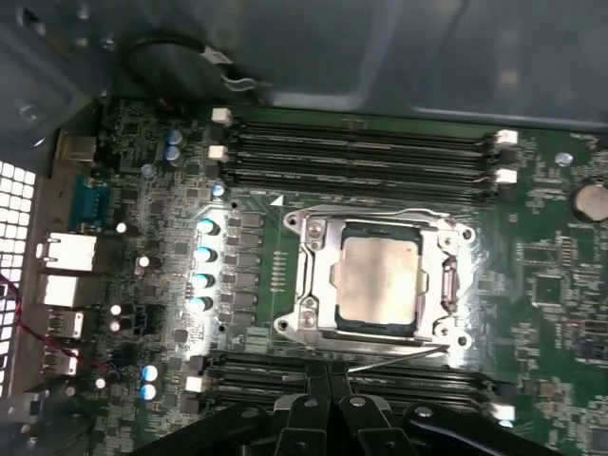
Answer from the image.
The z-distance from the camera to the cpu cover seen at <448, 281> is nineteen centimetres.
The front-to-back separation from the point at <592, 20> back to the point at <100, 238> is five centimetres.
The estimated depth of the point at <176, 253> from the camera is twenty centimetres.
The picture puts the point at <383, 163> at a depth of twenty-one centimetres.
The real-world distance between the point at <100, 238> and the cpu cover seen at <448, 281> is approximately seventeen centimetres.
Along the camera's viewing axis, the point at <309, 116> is twenty-one centimetres out.
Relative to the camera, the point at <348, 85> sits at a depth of nineteen centimetres.
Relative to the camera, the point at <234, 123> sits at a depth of twenty centimetres.
